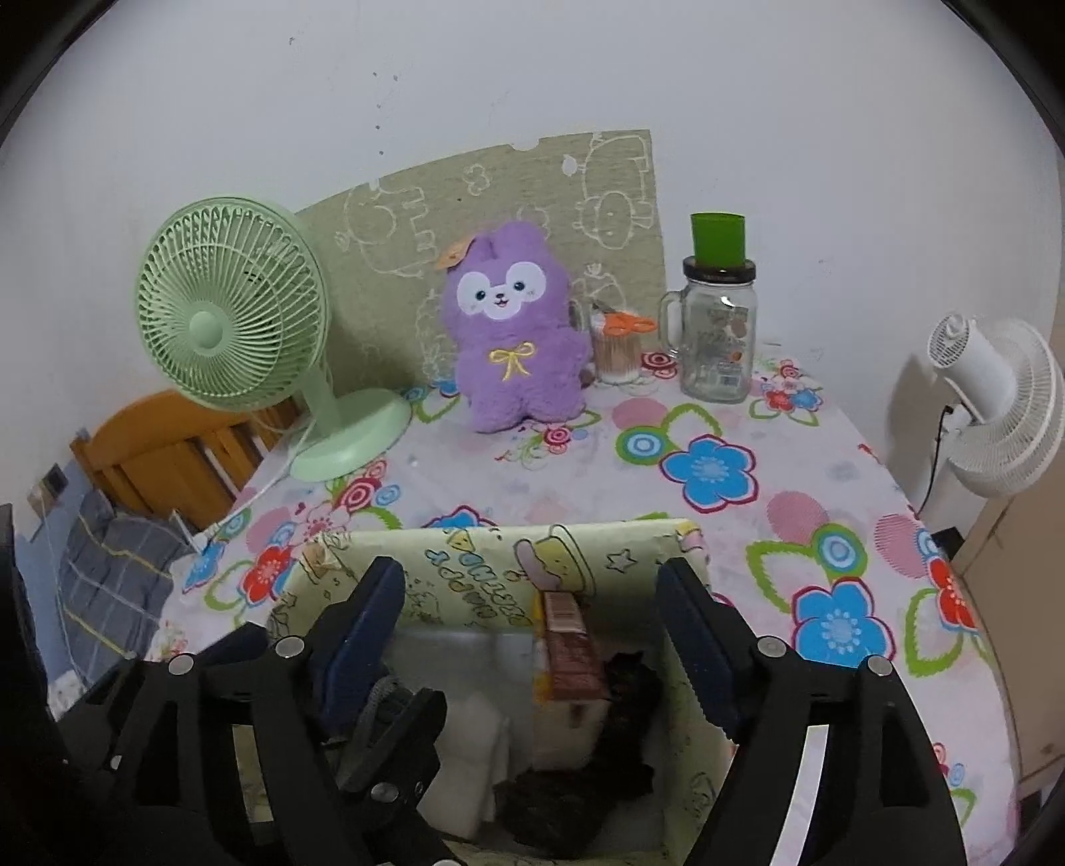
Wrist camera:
Scanned at equal distance, which of the green lid or the purple plush toy would fill fewer pixels of a time-of-flight sensor's image?
the green lid

To centre the green lid by trimming the frame, which side should I trim, left or right?
left

If the wrist rolled 180 degrees so the camera is upside down, would the green lid show up to the left or right of the purple plush toy?
left

Which one is the better candidate to cover up the other by being placed over it, the purple plush toy or the green lid?
the purple plush toy

On which side should I place a label so it sits over the green desk fan, left or right?
left

Which side, left or right, should the arm veer to avoid clipping the green desk fan?
right

